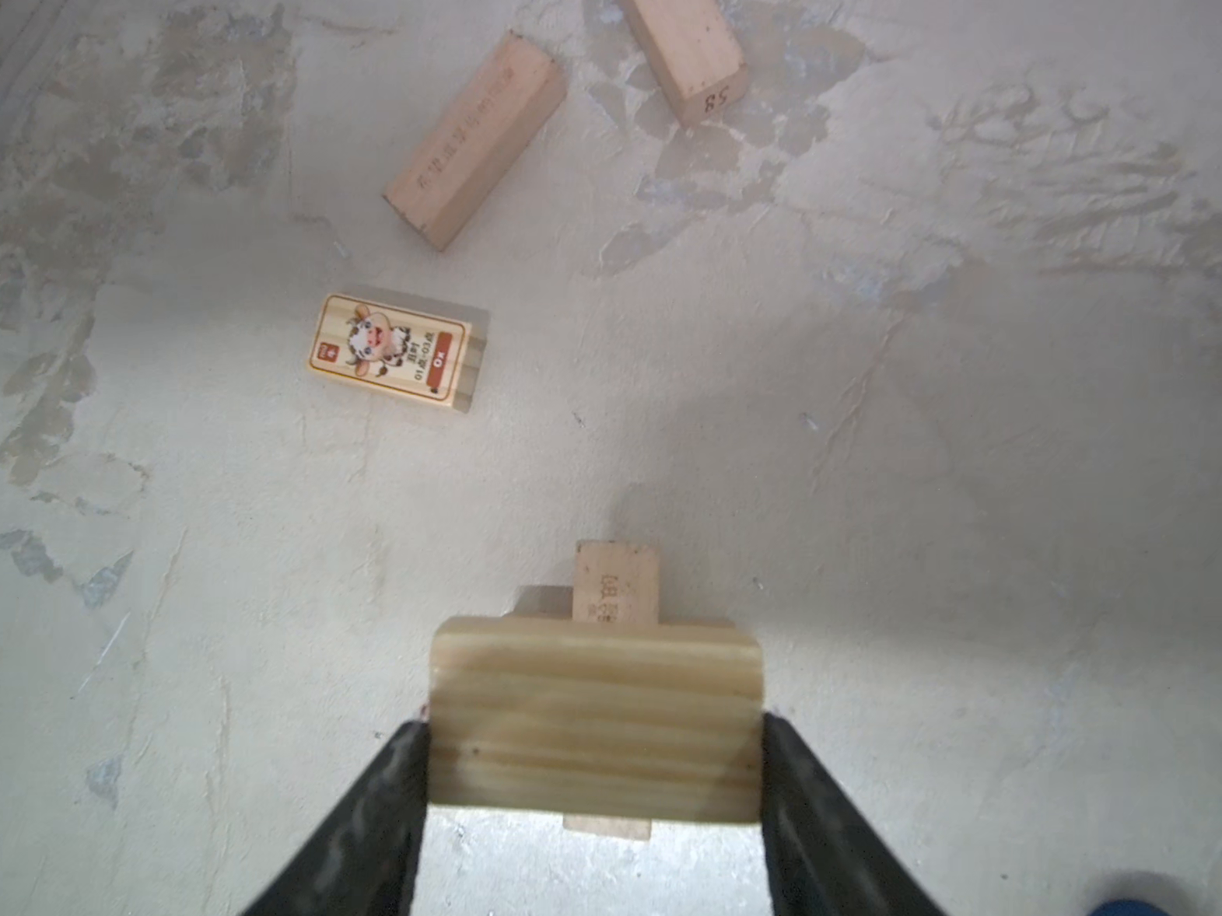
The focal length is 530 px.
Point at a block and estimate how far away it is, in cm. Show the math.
Pixel: (484, 131)
Edges: (411, 223), (544, 54)
Size in the image = sqrt((544 - 411)^2 + (223 - 54)^2) = 215 px
Real size ≈ 7.4 cm
Depth = focal length * real size / size in the image = 530 * 7.4 / 215 = 18.2 cm
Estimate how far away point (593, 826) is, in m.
0.167
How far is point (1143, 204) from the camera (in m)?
0.167
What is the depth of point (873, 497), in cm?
17.0
